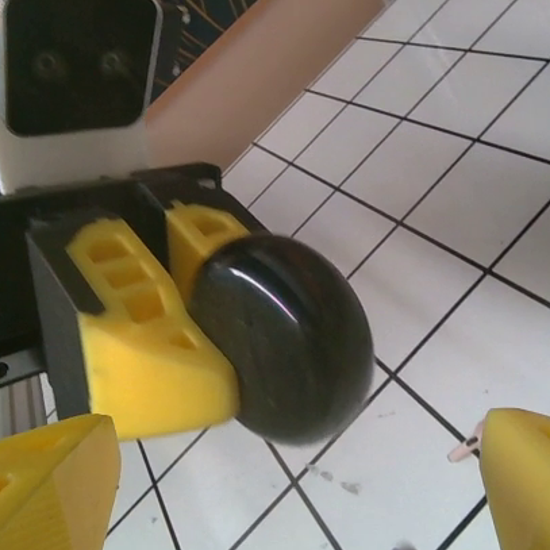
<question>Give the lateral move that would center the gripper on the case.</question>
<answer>left: 0.2 cm</answer>
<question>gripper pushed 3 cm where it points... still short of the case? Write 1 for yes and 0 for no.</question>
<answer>0</answer>
